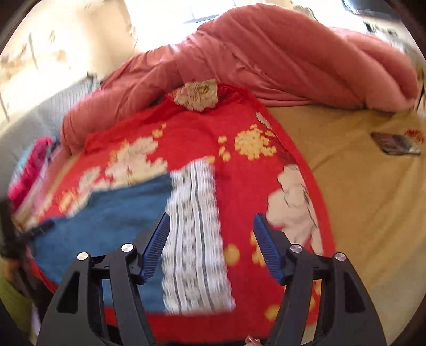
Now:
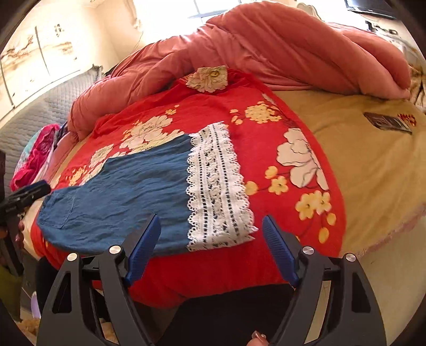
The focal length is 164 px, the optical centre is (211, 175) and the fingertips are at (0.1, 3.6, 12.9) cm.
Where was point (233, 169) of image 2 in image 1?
[212, 231]
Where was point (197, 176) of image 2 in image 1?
[173, 235]
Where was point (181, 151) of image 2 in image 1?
[162, 192]
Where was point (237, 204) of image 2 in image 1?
[212, 280]
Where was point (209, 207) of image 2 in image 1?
[184, 274]
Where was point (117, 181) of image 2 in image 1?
[100, 222]
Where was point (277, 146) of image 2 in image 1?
[268, 196]
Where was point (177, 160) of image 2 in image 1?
[157, 206]
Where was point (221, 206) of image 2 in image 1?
[195, 278]
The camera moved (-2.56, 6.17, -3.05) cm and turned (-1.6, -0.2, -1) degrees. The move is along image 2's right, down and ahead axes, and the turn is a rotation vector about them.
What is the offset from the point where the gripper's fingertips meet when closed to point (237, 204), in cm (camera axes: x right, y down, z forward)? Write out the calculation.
Match in image 1: (212, 280)
Lens distortion: too large to triangulate
Depth by eye ≈ 15.8 cm
Right of the camera = (x − centre x) × depth ÷ focal length = (237 − 211) × 15.8 ÷ 164 = 2.5 cm
Down from the camera = (y − centre y) × depth ÷ focal length = (204 − 175) × 15.8 ÷ 164 = 2.8 cm
Offset = (right, down, depth) − fingertips = (2.5, 2.8, 15.8) − (0.1, 3.6, 12.9) = (2.4, -0.8, 2.9) cm
Between the fingers? no
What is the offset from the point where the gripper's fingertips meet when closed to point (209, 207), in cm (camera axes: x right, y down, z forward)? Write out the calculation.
Match in image 1: (184, 274)
Lens distortion: too large to triangulate
Depth by eye ≈ 17.4 cm
Right of the camera = (x − centre x) × depth ÷ focal length = (209 − 211) × 17.4 ÷ 164 = -0.2 cm
Down from the camera = (y − centre y) × depth ÷ focal length = (207 − 175) × 17.4 ÷ 164 = 3.4 cm
Offset = (right, down, depth) − fingertips = (-0.2, 3.4, 17.4) − (0.1, 3.6, 12.9) = (-0.3, -0.2, 4.5) cm
Between the fingers? no
